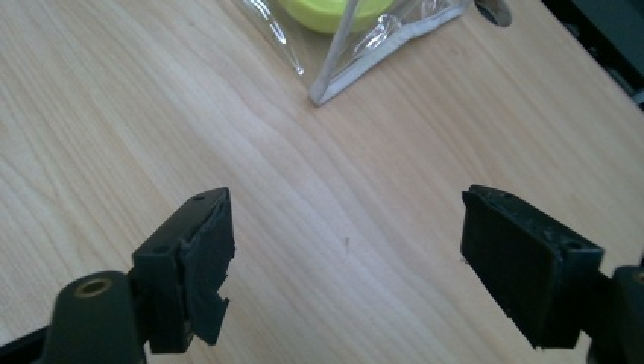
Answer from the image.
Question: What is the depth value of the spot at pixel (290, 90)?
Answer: 21.2 cm.

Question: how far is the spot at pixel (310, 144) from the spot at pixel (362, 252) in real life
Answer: 7.1 cm.

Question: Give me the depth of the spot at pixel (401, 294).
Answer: 18.9 cm.

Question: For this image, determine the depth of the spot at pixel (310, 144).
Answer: 20.3 cm.

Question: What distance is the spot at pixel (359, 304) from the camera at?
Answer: 17.9 cm.

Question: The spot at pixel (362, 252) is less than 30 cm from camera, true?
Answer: Yep.

